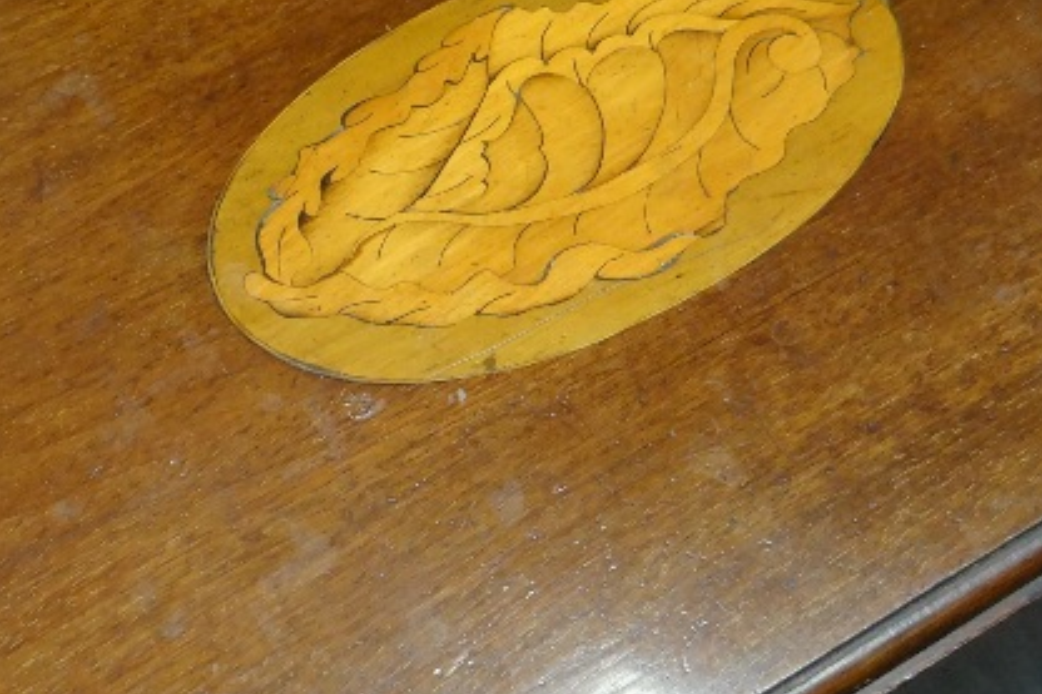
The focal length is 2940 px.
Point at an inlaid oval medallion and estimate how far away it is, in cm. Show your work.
Pixel: (554, 154)
Endpoints: (219, 299), (890, 13)
Size in pixels = sqrt((890 - 219)^2 + (299 - 13)^2) = 729 px
Actual size ≈ 14.5 cm
Distance from the camera = focal length * actual size / size in pixels = 2940 * 14.5 / 729 = 58.5 cm
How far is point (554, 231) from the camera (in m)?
0.577
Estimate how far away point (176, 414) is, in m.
0.548
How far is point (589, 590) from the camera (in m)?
0.533
